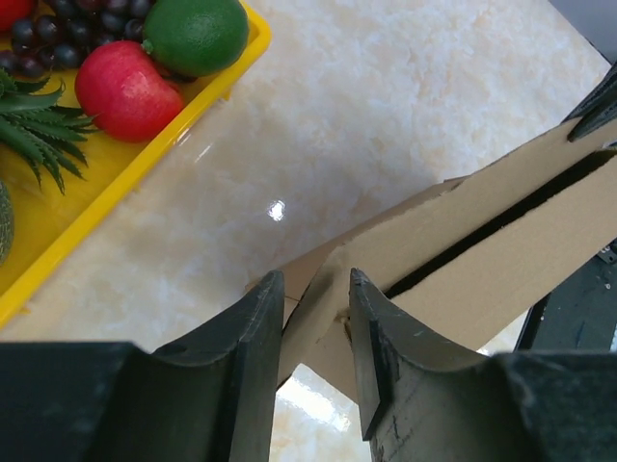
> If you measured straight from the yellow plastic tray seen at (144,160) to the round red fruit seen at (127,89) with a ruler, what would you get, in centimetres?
5.2 cm
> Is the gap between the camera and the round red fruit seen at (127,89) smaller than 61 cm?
Yep
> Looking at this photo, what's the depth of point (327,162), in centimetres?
40.9 cm
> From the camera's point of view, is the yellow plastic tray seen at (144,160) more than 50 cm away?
Nope
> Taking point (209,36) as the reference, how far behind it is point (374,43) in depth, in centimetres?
18.6 cm
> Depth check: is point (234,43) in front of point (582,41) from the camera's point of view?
Yep
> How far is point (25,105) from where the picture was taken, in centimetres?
25.9 cm
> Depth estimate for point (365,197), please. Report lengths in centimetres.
41.6 cm
